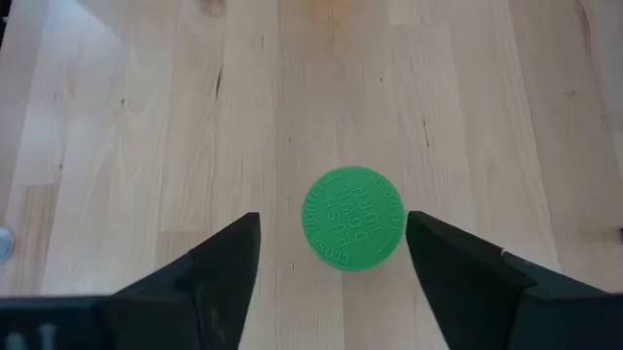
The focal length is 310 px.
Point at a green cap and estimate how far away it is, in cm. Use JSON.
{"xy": [352, 218], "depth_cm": 12.9}
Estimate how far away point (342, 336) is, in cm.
20.5
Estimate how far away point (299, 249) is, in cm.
22.3
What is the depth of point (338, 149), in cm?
23.6
